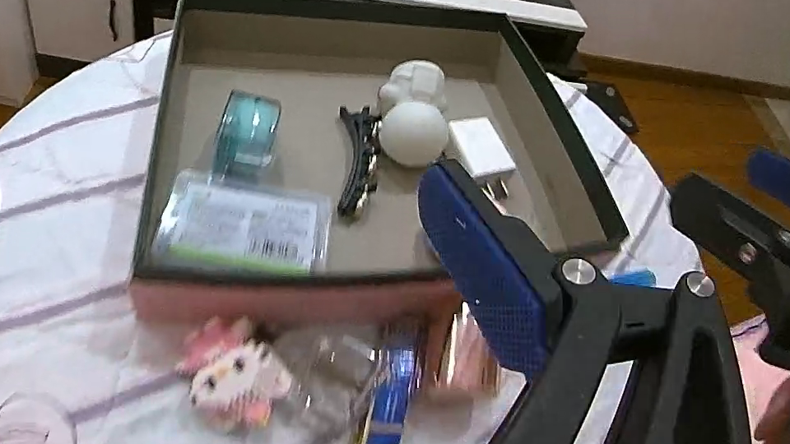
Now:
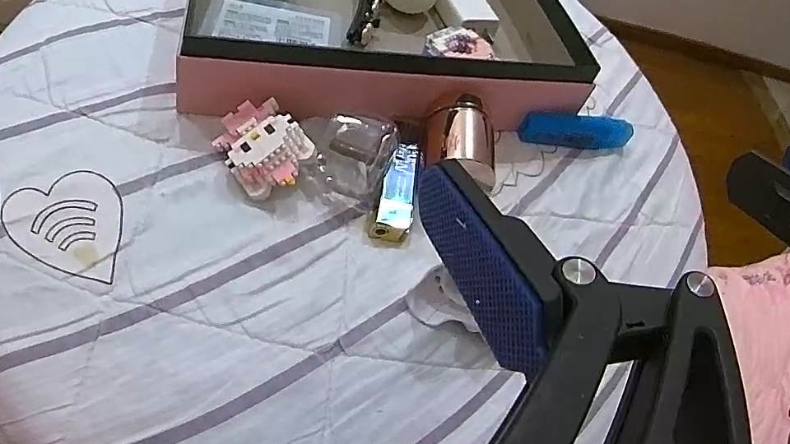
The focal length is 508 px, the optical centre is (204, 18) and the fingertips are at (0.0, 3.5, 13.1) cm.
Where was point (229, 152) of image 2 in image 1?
[193, 381]
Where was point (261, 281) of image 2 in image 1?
out of view
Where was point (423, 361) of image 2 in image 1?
out of view
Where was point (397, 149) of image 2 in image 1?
[388, 363]
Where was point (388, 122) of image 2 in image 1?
[379, 336]
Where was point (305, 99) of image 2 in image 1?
[283, 315]
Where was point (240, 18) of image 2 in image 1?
[207, 213]
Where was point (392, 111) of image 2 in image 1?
[386, 314]
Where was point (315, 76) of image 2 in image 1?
[294, 299]
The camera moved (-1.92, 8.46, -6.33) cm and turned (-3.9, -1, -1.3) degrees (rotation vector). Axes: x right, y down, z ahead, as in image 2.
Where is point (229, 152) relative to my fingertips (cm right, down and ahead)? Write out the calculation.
In image 1: (193, 381)
Lens distortion: too large to triangulate
Depth by eye ≈ 26.7 cm
Right of the camera ≈ 1.3 cm
Down from the camera ≈ 7.2 cm
Offset = (right, down, depth) − fingertips = (1.3, 7.2, 26.7) − (0.0, 3.5, 13.1) = (1.3, 3.7, 13.6) cm
If I closed now, would that point be between the fingertips? no
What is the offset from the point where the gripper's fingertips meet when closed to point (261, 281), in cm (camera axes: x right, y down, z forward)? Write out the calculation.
In image 1: out of view, so can't triangulate
Depth by eye ≈ 22.0 cm
Right of the camera ≈ 2.7 cm
Down from the camera ≈ 12.7 cm
Offset = (right, down, depth) − fingertips = (2.7, 12.7, 22.0) − (0.0, 3.5, 13.1) = (2.7, 9.2, 8.9) cm
If I closed now, would that point be between the fingertips? no
